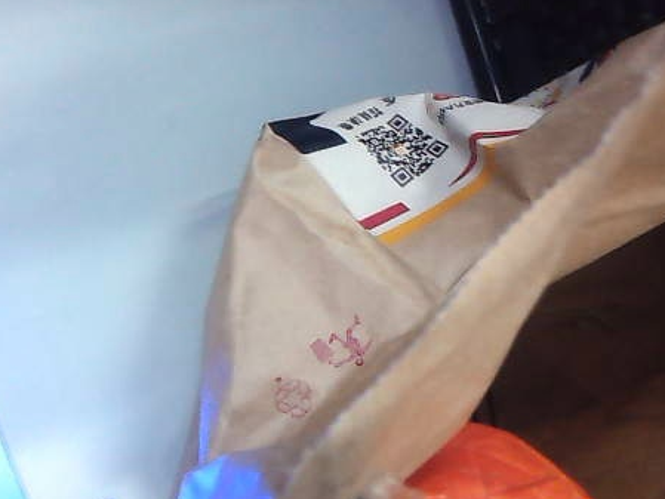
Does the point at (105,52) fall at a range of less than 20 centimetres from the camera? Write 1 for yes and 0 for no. 0
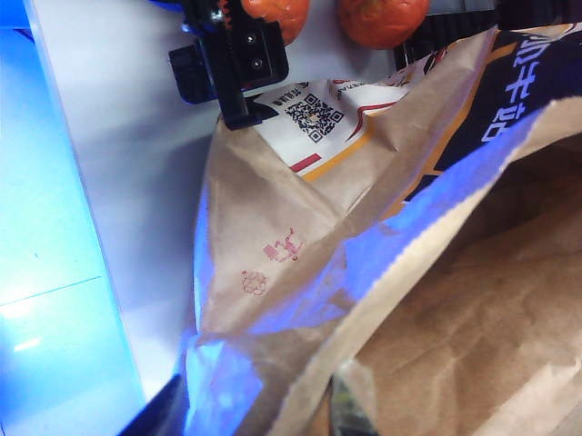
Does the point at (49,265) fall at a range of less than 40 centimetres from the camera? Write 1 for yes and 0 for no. 0
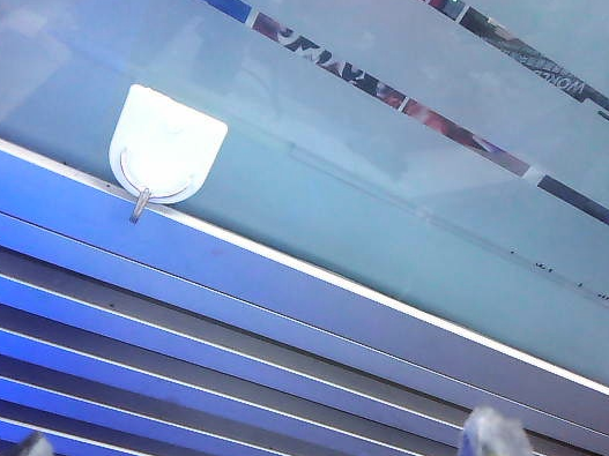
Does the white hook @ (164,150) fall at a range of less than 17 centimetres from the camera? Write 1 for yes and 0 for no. 0
